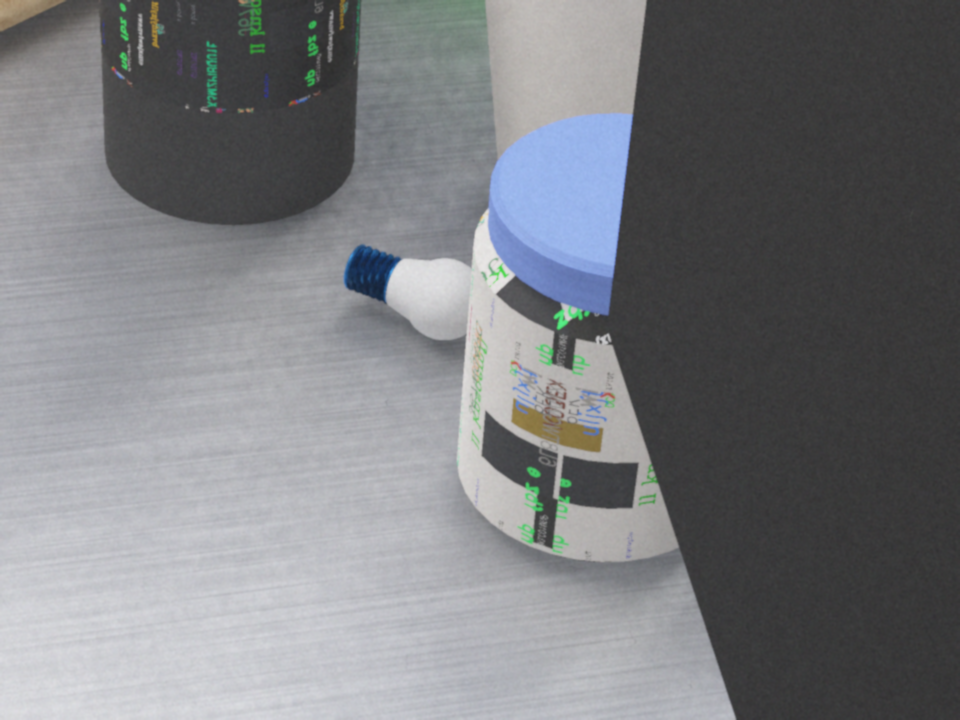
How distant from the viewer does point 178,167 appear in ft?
2.54

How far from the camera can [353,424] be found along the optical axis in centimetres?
72.1

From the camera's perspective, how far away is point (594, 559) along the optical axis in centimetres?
67.7

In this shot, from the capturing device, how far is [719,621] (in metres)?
0.47

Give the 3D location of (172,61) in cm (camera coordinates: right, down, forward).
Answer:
(-8.6, -8.4, 75.2)

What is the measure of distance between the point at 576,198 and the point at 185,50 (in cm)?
15.6

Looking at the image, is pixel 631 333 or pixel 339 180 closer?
pixel 631 333

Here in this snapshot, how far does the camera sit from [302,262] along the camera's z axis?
774mm

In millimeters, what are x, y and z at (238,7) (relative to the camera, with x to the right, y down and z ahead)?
(-67, -97, 737)

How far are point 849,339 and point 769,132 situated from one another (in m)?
0.05

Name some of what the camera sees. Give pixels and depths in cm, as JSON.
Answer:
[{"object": "bulb", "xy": [415, 289], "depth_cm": 73.9}]

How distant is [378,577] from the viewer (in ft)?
2.22

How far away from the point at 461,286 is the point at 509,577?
3.76 inches

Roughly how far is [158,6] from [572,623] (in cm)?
21.2

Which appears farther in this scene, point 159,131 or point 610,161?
point 159,131

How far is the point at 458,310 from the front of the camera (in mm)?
737

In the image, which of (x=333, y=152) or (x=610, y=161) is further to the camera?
(x=333, y=152)

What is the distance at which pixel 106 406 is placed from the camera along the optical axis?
0.72m
